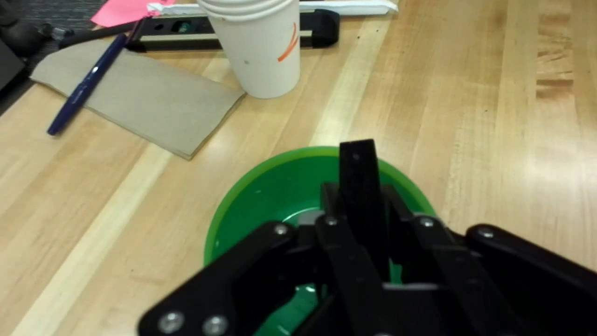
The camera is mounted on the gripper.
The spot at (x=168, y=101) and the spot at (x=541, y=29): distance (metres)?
It comes to 0.358 m.
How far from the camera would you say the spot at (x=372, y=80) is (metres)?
Roughly 0.312 m from the viewpoint.
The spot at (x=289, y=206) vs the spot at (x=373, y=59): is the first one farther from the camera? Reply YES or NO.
NO
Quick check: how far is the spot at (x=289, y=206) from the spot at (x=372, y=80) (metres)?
Looks like 0.152 m.
